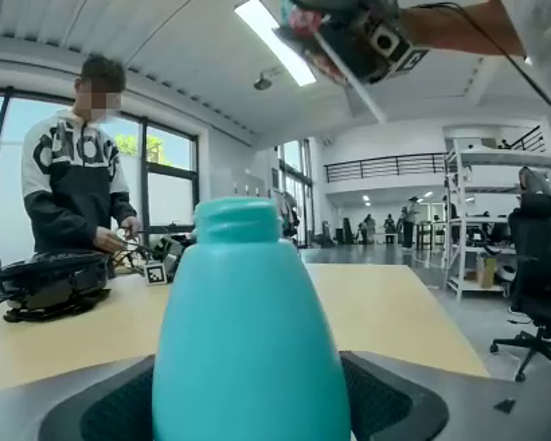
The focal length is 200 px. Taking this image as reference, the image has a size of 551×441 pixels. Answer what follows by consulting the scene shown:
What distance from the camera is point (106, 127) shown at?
1.93 m

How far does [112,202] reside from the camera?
2.572ft

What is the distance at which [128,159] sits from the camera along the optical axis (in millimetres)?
2140

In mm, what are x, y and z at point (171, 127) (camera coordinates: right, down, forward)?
(-1481, -1430, 2697)

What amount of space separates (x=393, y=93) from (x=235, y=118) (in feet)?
8.09

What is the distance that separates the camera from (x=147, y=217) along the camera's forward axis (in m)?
2.28

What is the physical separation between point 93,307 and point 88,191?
0.60 m

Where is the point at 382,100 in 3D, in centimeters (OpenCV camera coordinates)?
(164.3, -187.9, 284.1)

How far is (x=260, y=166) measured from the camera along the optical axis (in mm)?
4311

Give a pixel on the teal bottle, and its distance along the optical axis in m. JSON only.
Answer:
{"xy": [249, 383], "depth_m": 0.069}

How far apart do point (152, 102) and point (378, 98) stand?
3124mm

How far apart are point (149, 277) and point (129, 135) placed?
2576mm

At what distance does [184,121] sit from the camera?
8.713ft

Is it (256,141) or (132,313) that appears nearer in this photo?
(132,313)

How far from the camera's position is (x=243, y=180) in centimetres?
302.4

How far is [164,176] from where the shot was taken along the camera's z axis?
8.529ft

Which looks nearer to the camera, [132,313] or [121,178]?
[132,313]

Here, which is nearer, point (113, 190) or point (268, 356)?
point (268, 356)
